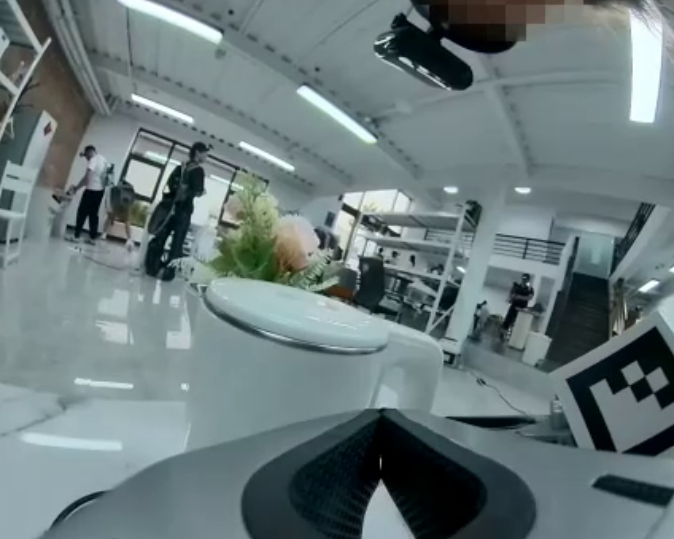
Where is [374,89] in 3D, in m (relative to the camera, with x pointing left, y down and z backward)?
(-0.369, -2.161, -2.524)

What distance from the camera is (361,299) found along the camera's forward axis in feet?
9.293

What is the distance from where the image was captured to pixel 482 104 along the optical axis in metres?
2.029

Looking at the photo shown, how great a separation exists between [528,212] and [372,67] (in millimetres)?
7104

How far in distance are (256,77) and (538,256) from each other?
8.309 m

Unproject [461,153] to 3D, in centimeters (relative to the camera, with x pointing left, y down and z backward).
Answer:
(-175.1, -174.0, -304.4)

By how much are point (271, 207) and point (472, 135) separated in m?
3.338

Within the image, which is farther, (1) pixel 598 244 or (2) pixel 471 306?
(1) pixel 598 244

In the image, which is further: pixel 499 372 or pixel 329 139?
pixel 329 139

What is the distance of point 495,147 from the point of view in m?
2.578

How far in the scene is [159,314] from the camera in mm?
2022

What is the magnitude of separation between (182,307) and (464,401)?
2.935m

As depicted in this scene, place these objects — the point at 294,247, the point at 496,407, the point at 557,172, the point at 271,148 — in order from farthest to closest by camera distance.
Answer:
the point at 271,148 > the point at 557,172 > the point at 496,407 > the point at 294,247

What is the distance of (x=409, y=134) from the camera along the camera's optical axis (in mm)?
3134

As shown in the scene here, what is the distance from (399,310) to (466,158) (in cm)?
247.4

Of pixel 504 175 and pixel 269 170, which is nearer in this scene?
pixel 504 175

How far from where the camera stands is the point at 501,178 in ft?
9.307

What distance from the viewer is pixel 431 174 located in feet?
12.592

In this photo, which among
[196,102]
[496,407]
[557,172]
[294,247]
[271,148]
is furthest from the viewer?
[271,148]

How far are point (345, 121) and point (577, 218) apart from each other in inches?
325.52

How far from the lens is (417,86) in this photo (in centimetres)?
222.2

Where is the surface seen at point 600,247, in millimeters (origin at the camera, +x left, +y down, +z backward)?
(-8576, -958, -5148)

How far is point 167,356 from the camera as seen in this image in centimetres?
142.5
